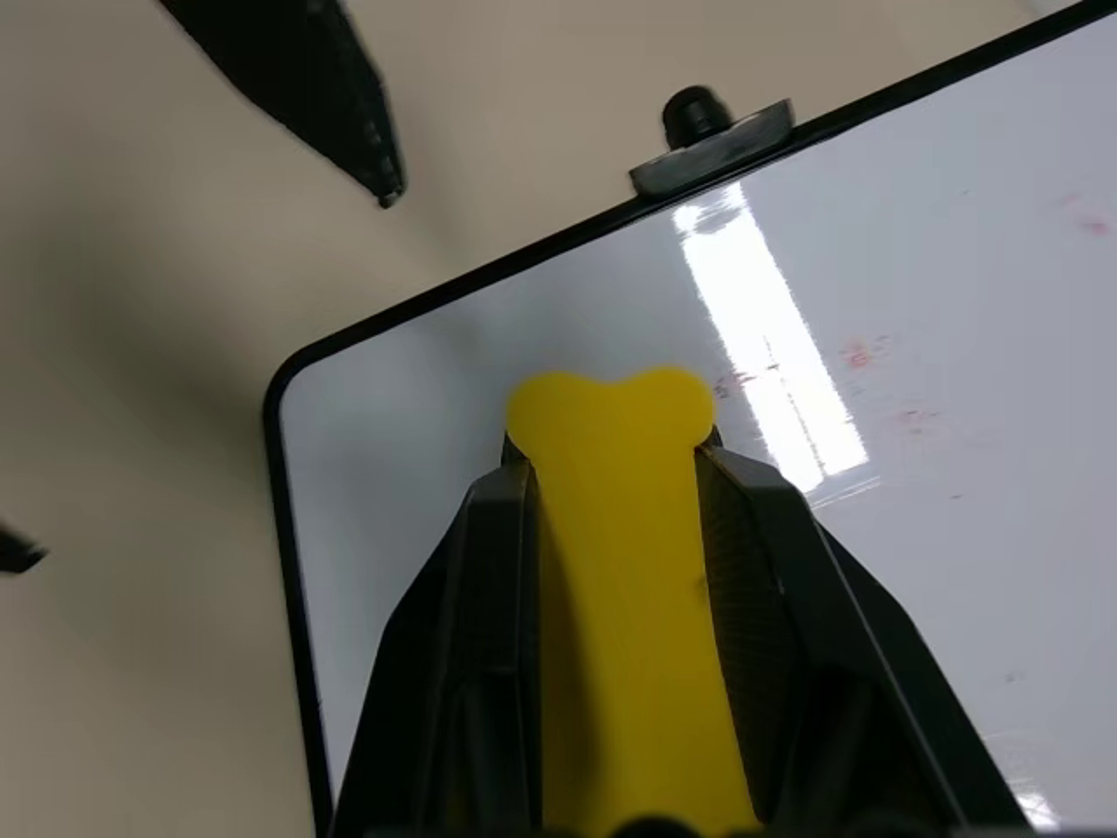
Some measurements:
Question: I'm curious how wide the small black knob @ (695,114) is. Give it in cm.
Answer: about 1.1 cm

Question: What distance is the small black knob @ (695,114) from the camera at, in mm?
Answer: about 128 mm

